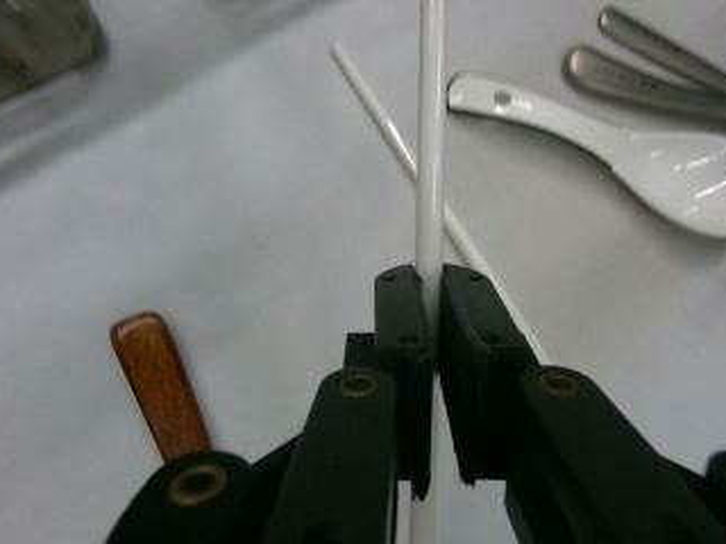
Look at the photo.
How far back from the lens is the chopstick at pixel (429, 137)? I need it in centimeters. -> 8.7 cm
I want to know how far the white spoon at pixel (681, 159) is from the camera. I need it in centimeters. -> 18.7 cm
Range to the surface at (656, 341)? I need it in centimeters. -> 18.5 cm
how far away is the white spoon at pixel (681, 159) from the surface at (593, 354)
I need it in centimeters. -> 8.6 cm
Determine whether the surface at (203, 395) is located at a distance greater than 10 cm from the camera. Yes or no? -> yes
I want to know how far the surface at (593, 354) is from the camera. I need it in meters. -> 0.180 m
